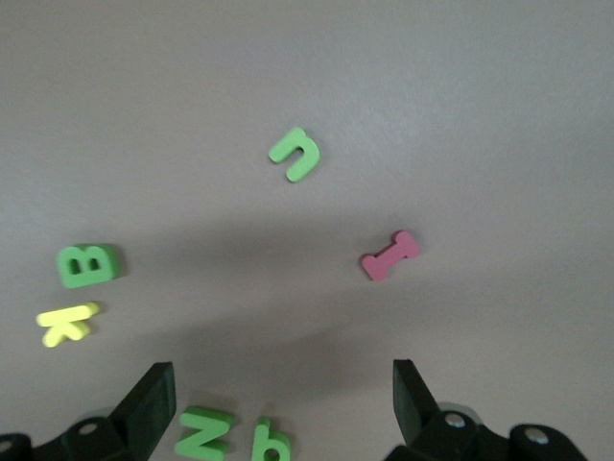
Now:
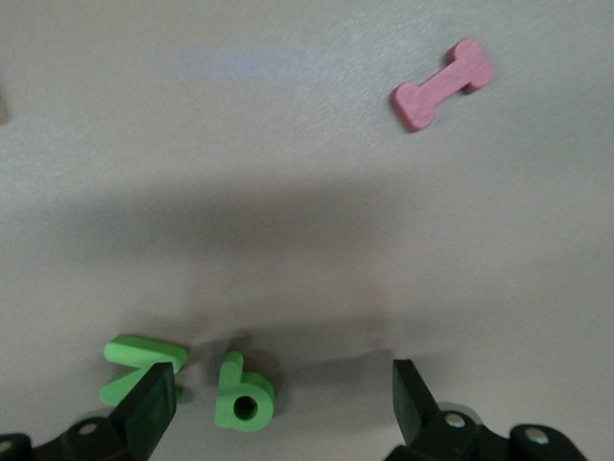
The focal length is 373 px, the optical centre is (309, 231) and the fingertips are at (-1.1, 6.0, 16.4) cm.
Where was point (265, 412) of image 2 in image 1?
[284, 459]
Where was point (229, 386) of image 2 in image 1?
[261, 442]
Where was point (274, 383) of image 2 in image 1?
[290, 439]
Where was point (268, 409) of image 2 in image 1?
[286, 457]
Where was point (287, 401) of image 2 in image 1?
[300, 451]
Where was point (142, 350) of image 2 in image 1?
[203, 416]
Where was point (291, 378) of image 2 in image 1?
[302, 435]
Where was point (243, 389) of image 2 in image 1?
[270, 443]
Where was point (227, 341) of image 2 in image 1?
[259, 410]
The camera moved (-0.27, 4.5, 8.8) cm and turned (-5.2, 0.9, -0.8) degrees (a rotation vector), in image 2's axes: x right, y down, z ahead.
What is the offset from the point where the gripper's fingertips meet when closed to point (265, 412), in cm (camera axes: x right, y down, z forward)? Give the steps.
Same point in image 1: (284, 459)
Lens distortion: small
With the camera's turn undone = (284, 459) rotated by (5.2, -0.9, 0.8) degrees = (277, 415)
Shift in x = 277 - 265 = 12 px
Pixels from centre = 277 - 309 = -32 px
Depth = (focal length · move right - pixels from centre · move ahead) / shift = (373 · (-0.27) - (-32) · 8.8) / 12 = (-100.71 - (-281.6)) / 12 = 180.89 / 12 = 15.1 cm
Right of the camera = (x - centre x) · depth / focal length = (265 - 309) · 15.1 / 373 = -1.8 cm
Down from the camera = (y - centre y) · depth / focal length = (412 - 231) · 15.1 / 373 = 7.3 cm
Offset = (right, down, depth) - fingertips = (-1.8, 7.3, 15.1) - (-1.1, 6.0, 16.4) = (-0.7, 1.3, -1.3) cm
Between the fingers? maybe
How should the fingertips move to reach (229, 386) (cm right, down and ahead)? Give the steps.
Same point in image 1: (261, 442)
Lens distortion: small
With the camera's turn undone = (261, 442) rotated by (5.2, -0.9, 0.8) degrees = (255, 399)
Shift in x = 255 - 229 = 26 px
Pixels from centre = 255 - 309 = -54 px
Depth = (focal length · move right - pixels from centre · move ahead) / shift = (373 · (-0.27) - (-54) · 8.8) / 26 = (-100.71 - (-475.2)) / 26 = 374.49 / 26 = 14.4 cm
Right of the camera = (x - centre x) · depth / focal length = (229 - 309) · 14.4 / 373 = -3.1 cm
Down from the camera = (y - centre y) · depth / focal length = (386 - 231) · 14.4 / 373 = 6.0 cm
Offset = (right, down, depth) - fingertips = (-3.1, 6.0, 14.4) - (-1.1, 6.0, 16.4) = (-2.0, 0.0, -2.0) cm
Between the fingers? maybe
